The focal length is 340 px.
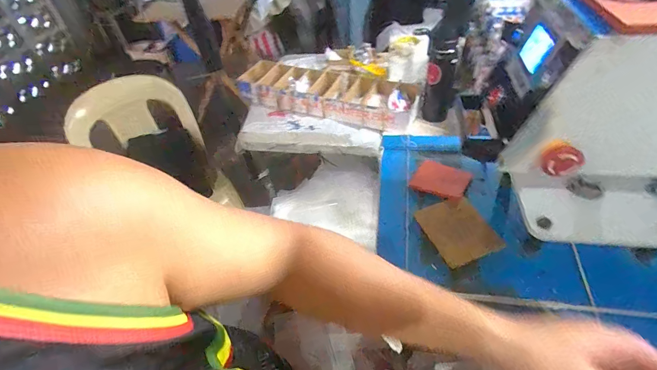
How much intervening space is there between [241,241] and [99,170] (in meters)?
0.144

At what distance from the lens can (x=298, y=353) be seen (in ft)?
4.415

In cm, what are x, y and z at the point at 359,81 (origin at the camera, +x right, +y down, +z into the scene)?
(10.4, -34.8, 113.9)

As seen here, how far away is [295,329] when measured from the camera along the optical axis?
1391 mm

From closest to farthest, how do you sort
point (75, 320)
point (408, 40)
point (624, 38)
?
1. point (75, 320)
2. point (624, 38)
3. point (408, 40)

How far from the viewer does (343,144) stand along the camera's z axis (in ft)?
3.462

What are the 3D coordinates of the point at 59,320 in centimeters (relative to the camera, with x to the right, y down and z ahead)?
(-11.7, 5.9, 14.7)

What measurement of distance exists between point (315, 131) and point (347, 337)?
2.707 ft

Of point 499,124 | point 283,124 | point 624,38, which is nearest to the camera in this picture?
point 624,38

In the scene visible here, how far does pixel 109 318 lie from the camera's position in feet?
0.537

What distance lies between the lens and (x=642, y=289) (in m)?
0.473

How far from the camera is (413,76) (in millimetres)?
1217

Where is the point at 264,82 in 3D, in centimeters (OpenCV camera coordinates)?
(-23.0, -36.8, 122.1)

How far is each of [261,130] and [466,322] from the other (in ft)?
3.170

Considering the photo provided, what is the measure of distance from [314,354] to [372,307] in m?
1.160

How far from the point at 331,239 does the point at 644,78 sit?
328mm

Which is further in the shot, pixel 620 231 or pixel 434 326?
pixel 620 231

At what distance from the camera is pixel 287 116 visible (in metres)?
1.168

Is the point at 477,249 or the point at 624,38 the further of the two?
the point at 477,249

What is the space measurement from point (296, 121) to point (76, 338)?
1042mm

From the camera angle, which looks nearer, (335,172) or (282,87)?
(282,87)

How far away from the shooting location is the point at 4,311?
13.5cm

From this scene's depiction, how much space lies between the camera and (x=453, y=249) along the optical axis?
20.63 inches
